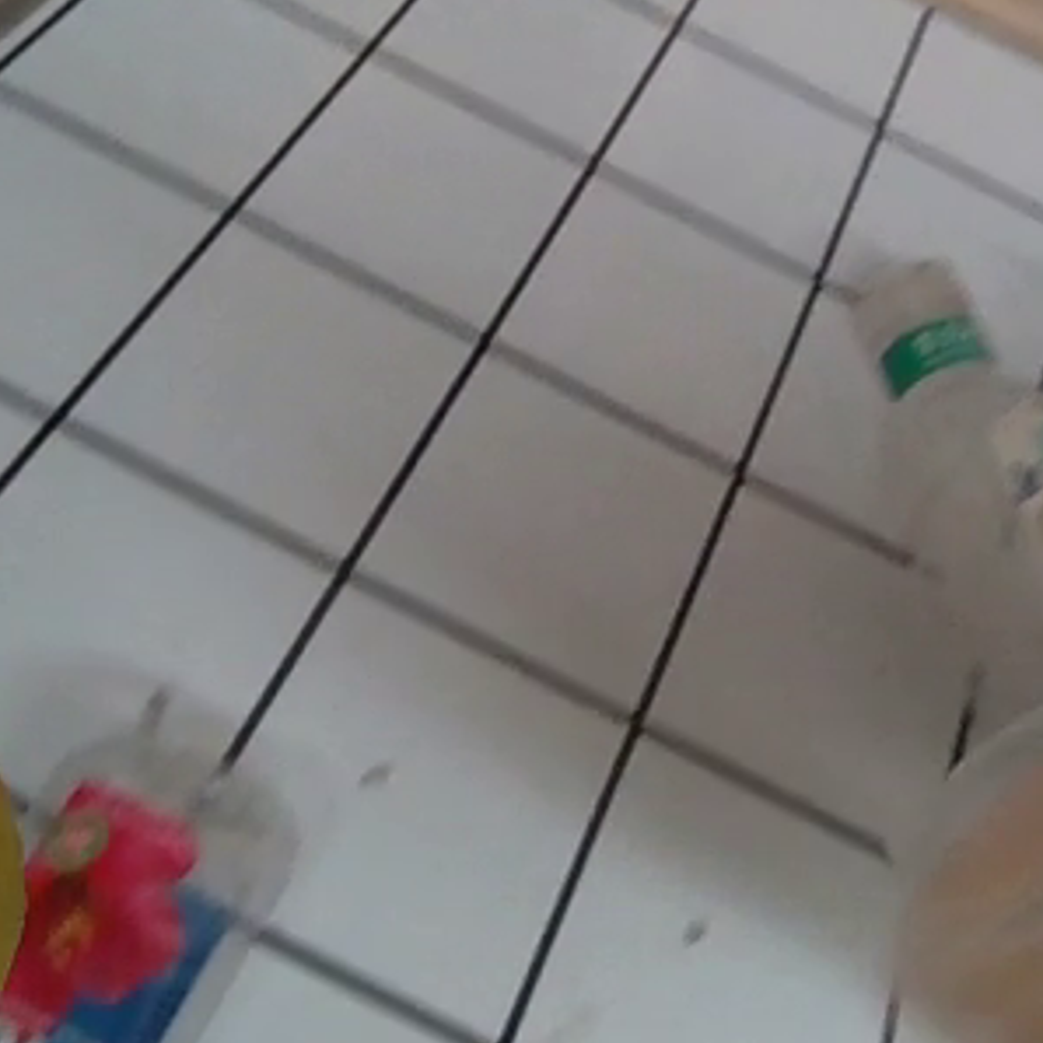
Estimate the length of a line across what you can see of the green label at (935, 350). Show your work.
Real size ≈ 3.6 cm
Edges: (882, 373), (979, 333)
Size in pixels = √((979 − 882)² + (373 − 333)²) = 105 px
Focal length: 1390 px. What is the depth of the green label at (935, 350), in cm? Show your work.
Depth = focal length × real size ÷ size in pixels = 1390 × 3.6 ÷ 105 = 47.7 cm
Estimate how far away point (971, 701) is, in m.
0.456
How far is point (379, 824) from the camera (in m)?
0.380
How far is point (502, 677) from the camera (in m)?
0.414
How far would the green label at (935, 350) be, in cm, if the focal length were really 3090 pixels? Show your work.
Depth = focal length × real size ÷ size in pixels = 3090 × 3.6 ÷ 105 = 105.9 cm
